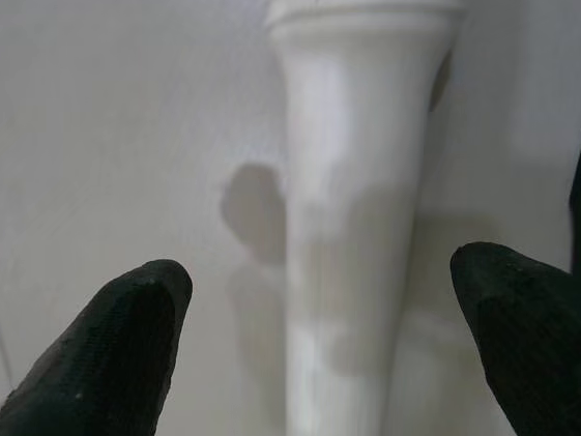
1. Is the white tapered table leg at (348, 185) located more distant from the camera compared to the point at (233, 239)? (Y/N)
N.
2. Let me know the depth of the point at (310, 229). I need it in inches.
4.5 inches.
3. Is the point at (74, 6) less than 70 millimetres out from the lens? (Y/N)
N.
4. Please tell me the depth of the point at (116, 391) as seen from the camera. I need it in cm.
6.1 centimetres.
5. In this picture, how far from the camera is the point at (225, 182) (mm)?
145 millimetres.
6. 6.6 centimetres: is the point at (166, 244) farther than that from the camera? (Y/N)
Y.
